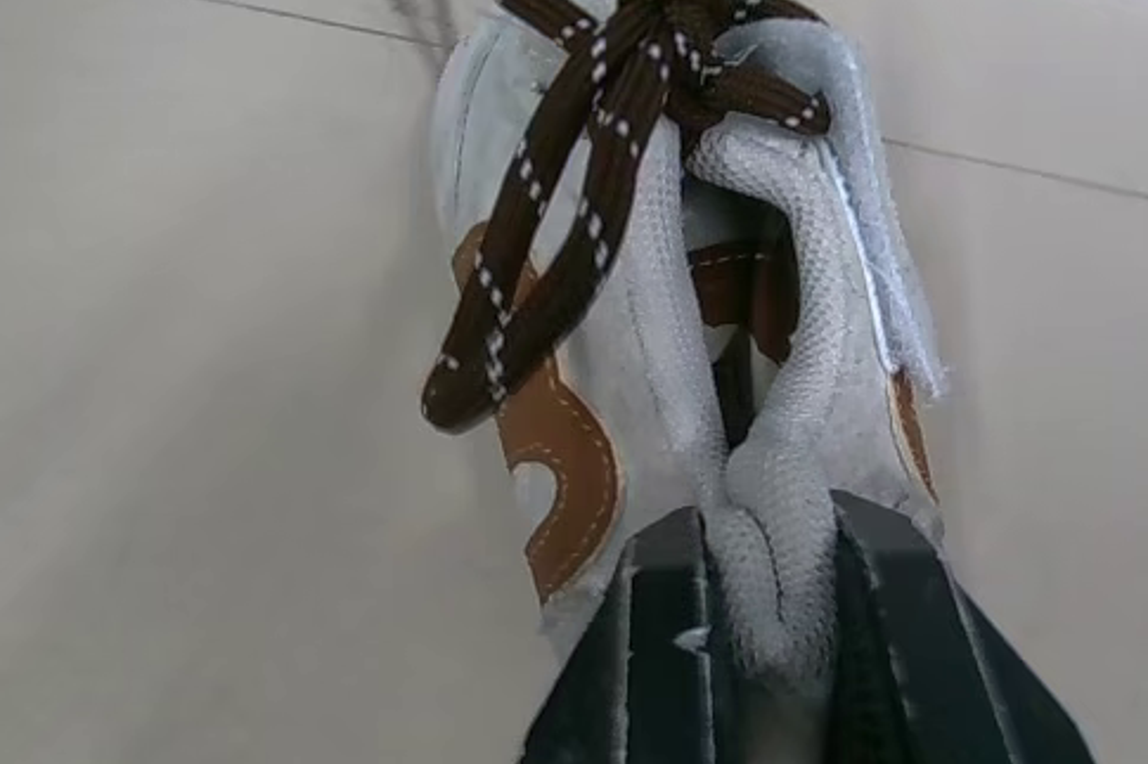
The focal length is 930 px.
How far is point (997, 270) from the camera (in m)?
0.179
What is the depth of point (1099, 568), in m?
0.146
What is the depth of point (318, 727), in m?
0.126
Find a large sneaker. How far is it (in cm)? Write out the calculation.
Pixel: (689, 327)
Edge pixels: (442, 353), (932, 342)
Size in the image = sqrt((932 - 442)**2 + (353 - 342)**2) = 490 px
Actual size ~ 6.0 cm
Depth = focal length * actual size / size in the image = 930 * 6.0 / 490 = 11.4 cm
